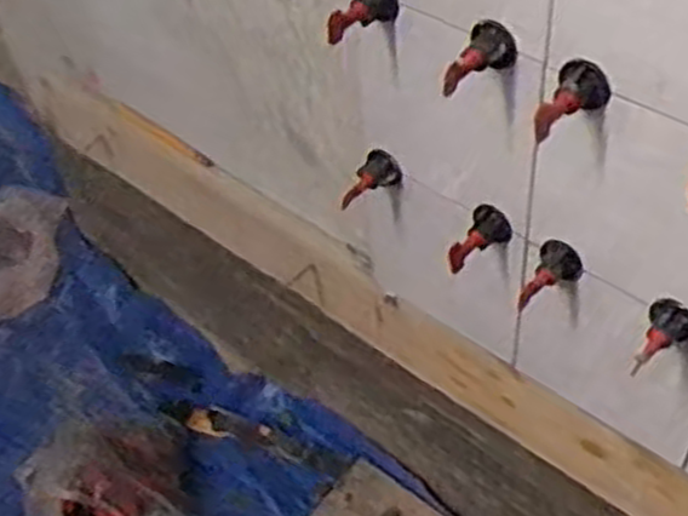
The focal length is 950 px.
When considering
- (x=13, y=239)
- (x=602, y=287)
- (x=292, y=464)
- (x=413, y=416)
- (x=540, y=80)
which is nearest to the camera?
(x=540, y=80)

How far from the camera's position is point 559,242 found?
648mm

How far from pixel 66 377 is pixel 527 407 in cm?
73.1

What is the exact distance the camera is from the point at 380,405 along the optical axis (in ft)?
3.434

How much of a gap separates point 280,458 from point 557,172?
679 millimetres

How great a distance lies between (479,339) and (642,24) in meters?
0.350

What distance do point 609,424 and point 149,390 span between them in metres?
0.751

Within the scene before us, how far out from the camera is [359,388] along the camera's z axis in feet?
3.435

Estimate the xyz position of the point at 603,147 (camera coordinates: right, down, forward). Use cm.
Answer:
(15.4, -6.6, 56.3)

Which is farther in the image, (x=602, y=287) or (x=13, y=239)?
(x=13, y=239)

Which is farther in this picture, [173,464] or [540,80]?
[173,464]

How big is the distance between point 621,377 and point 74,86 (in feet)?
2.275

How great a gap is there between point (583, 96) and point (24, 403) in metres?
1.022

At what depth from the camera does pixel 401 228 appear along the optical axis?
772mm

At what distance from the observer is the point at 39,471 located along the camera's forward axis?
116.2 cm

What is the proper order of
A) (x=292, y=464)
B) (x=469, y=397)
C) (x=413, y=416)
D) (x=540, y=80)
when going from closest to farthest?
(x=540, y=80)
(x=469, y=397)
(x=413, y=416)
(x=292, y=464)

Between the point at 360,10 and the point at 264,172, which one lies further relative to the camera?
the point at 264,172

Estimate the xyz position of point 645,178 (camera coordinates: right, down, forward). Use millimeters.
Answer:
(177, -47, 560)

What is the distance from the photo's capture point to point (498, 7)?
1.824 ft

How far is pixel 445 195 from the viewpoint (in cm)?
71.1

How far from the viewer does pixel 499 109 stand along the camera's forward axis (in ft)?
1.956

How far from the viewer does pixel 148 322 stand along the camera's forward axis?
136.1 cm

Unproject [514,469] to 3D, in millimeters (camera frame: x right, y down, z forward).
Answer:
(167, 208, 932)
